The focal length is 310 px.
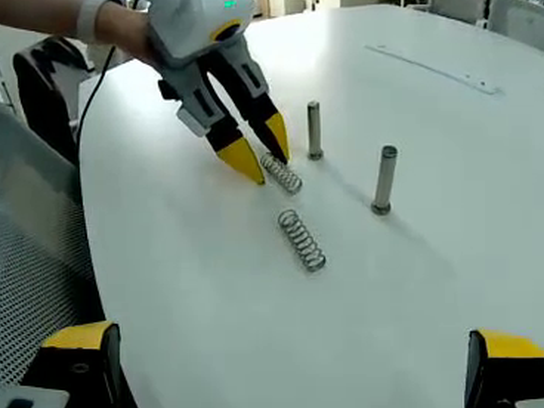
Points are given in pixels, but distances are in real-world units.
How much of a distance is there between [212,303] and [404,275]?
134mm

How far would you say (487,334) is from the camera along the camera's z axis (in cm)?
8.7

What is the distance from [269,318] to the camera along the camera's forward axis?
194mm

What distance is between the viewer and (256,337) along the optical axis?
18.4cm

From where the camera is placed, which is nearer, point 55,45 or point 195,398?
point 195,398

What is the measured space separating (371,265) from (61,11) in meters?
0.36

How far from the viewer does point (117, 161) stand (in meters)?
0.35

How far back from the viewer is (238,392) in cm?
15.9

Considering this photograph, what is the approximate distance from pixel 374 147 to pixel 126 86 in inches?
19.99

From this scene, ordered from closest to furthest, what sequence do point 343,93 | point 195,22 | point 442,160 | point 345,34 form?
point 195,22 → point 442,160 → point 343,93 → point 345,34

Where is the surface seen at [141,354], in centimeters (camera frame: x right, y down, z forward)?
(-8.7, 10.1, 17.9)

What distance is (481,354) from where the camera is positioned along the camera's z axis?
7.8 cm

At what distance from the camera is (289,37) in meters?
0.67

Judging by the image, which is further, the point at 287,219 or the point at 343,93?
the point at 343,93

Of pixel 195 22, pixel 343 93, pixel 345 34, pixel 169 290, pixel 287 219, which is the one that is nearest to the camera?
pixel 195 22

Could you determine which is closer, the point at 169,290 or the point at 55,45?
the point at 169,290

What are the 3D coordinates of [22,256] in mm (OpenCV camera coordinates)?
(-223, 51, 212)

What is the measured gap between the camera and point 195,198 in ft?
0.93

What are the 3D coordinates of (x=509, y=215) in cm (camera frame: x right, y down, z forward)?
(21.1, 1.4, 22.2)

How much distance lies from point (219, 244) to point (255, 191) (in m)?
0.07

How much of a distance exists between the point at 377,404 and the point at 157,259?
189 mm

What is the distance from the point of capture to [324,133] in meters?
0.34

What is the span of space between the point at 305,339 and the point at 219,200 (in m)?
0.15
